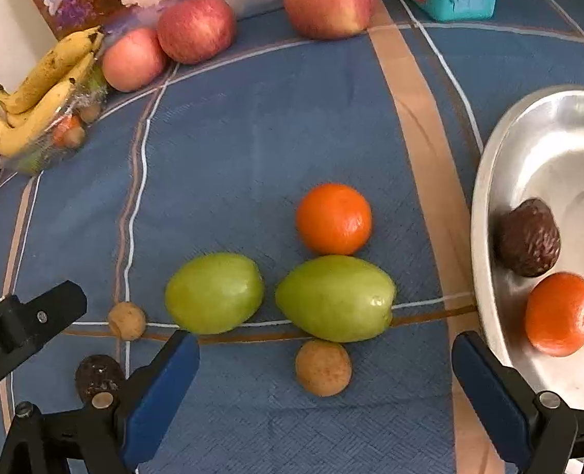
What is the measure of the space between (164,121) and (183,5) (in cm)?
11.7

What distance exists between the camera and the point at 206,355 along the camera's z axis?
160mm

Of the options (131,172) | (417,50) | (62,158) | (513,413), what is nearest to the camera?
(513,413)

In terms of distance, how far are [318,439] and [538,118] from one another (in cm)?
20.8

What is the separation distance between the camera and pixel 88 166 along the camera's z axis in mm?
257

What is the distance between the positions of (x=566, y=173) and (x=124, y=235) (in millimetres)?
298

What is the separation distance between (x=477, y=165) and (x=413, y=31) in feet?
0.456

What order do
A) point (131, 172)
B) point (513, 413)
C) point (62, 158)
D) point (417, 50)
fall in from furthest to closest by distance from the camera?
1. point (62, 158)
2. point (131, 172)
3. point (417, 50)
4. point (513, 413)

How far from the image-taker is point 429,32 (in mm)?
200

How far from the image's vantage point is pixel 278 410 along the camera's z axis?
14.0cm

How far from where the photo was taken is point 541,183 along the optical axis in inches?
5.36

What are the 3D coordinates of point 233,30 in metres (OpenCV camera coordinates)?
(-0.060, -0.194, 0.249)

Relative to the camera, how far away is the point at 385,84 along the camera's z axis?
0.604 feet

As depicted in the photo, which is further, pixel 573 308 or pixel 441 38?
pixel 441 38

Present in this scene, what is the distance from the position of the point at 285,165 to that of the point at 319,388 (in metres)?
0.124

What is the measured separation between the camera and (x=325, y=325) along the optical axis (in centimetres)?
12.5

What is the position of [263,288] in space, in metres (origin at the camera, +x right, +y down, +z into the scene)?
(-0.014, 0.025, 0.152)

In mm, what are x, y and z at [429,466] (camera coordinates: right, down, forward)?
(61, 108, 109)

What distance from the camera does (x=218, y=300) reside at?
0.456ft

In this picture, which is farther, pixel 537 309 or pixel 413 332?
pixel 413 332

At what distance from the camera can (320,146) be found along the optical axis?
182mm

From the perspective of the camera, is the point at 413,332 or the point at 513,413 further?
the point at 413,332

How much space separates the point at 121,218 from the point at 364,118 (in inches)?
7.33
